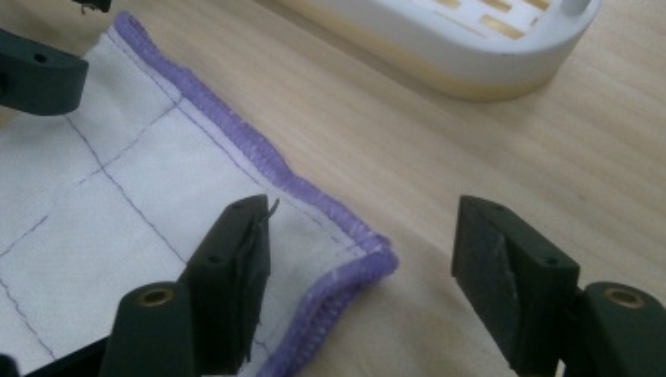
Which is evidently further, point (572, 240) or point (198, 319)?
point (572, 240)

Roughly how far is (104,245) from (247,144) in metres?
0.06

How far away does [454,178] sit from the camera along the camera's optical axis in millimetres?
135

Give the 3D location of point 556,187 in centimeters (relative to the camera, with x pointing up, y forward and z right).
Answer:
(0.0, 13.2, 7.4)

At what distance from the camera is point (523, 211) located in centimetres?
12.9

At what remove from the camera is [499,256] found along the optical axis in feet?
0.26

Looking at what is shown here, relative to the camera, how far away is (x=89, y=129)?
14.7cm

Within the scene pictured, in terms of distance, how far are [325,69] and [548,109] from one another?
8.3 cm

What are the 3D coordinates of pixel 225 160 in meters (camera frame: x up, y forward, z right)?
(0.010, 0.139, -0.038)

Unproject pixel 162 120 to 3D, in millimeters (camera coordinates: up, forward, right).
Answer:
(25, 146, -64)

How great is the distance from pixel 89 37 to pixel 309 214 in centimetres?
13.8

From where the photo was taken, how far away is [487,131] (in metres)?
0.14

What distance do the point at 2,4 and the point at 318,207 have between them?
18.9 centimetres

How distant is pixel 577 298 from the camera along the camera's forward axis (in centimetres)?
6.8

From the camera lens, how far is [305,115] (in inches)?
5.84

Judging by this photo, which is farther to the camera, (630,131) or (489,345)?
(630,131)

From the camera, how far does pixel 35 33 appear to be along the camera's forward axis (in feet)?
0.57

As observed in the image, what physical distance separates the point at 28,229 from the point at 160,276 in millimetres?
66

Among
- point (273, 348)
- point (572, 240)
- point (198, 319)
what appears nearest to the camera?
point (198, 319)

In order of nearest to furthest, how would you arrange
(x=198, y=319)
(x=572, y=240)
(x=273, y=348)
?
(x=198, y=319) → (x=273, y=348) → (x=572, y=240)

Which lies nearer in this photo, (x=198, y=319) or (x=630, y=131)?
(x=198, y=319)

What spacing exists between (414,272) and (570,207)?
0.06 metres

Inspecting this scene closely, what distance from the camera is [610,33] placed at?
0.15 metres
